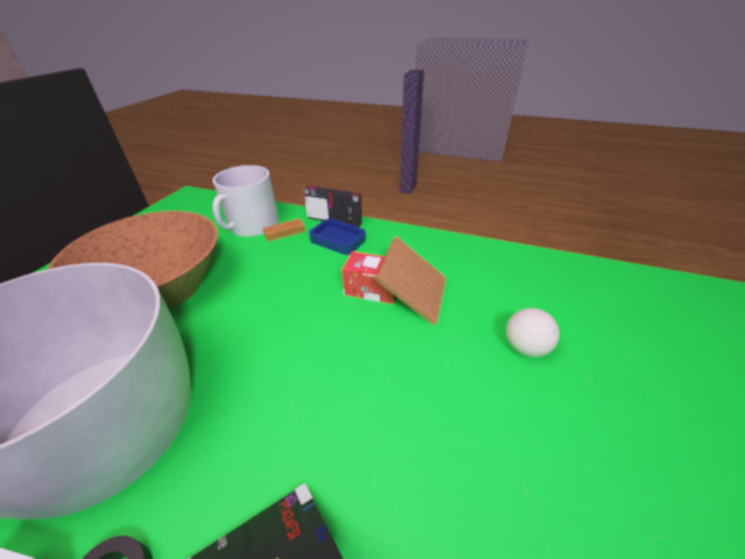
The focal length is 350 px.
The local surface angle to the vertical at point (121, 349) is 17°.
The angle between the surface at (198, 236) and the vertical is 32°.
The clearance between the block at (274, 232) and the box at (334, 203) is 25 mm.
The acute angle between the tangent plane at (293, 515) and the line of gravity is 49°.
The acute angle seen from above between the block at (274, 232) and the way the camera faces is 64°.
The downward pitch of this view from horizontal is 40°.
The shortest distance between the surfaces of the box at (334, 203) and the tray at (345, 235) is 14 mm.
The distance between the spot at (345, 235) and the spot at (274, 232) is 125 mm.
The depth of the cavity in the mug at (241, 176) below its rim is 86 mm.
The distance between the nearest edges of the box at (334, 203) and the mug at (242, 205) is 56 mm.
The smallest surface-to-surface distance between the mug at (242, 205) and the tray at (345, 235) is 86 mm.
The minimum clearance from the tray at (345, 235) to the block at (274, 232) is 24 mm.
